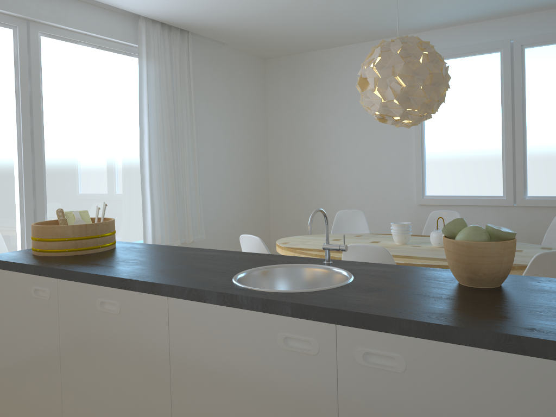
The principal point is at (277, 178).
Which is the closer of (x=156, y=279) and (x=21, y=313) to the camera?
(x=156, y=279)

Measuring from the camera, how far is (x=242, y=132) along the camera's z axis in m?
5.65

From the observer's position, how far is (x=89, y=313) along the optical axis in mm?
1780

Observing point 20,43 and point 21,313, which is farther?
point 20,43

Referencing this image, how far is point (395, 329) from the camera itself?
1.15 m

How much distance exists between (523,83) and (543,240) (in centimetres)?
156

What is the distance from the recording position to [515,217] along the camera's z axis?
461 cm

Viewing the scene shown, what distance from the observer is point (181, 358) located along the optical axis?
1.53m

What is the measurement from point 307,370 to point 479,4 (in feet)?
12.9

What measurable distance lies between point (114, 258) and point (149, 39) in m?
2.87

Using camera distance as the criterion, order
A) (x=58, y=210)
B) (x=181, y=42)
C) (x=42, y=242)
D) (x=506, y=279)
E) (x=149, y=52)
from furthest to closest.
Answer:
(x=181, y=42) → (x=149, y=52) → (x=58, y=210) → (x=42, y=242) → (x=506, y=279)

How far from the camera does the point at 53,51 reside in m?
3.74

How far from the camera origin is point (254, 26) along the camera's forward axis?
467 centimetres

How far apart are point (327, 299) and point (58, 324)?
1166mm

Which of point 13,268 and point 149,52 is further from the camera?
point 149,52

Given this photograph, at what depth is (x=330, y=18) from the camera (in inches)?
176

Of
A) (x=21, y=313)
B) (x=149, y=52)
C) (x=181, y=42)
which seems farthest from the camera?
(x=181, y=42)

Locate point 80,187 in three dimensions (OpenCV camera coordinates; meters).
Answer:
(-1.61, 0.07, 3.92)

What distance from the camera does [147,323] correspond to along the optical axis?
1.61 m

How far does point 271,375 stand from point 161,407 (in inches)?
19.1

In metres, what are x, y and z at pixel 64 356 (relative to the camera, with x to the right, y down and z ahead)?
(-0.83, 0.69, 1.87)

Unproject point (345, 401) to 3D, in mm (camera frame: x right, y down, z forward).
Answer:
(173, 572, 1230)

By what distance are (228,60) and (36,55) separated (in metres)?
2.28
